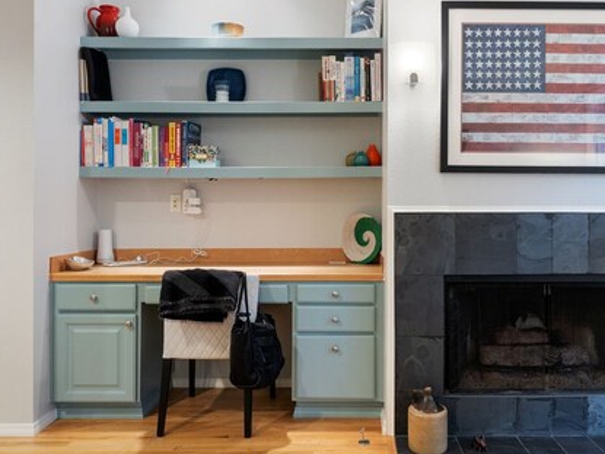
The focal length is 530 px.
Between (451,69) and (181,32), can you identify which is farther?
(181,32)

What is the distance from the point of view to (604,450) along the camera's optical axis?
8.11ft

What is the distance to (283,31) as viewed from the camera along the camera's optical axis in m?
3.42

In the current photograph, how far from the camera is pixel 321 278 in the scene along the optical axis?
2.90 meters

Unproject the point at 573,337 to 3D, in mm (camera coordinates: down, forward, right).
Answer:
(600, 2777, 1466)

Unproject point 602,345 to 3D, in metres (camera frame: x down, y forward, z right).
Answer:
(0.64, 2.75, 1.62)

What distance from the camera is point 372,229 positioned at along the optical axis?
3.28m

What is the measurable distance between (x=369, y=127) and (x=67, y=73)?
1.78 meters

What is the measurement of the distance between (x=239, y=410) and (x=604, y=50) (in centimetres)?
279

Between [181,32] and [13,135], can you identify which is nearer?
[13,135]

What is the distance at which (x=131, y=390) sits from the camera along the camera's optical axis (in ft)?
9.91

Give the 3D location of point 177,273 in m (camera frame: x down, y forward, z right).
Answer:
(0.23, 2.70, -0.60)

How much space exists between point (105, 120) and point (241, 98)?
2.63 ft

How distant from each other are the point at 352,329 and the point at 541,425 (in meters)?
1.08

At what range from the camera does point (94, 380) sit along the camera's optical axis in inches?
119

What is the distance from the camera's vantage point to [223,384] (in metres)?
3.55

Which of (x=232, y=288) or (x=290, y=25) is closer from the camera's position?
(x=232, y=288)

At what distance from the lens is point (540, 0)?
2591 millimetres

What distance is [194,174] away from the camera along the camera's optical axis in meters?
3.20

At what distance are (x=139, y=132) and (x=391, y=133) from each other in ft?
5.04

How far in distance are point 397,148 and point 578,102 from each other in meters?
0.95
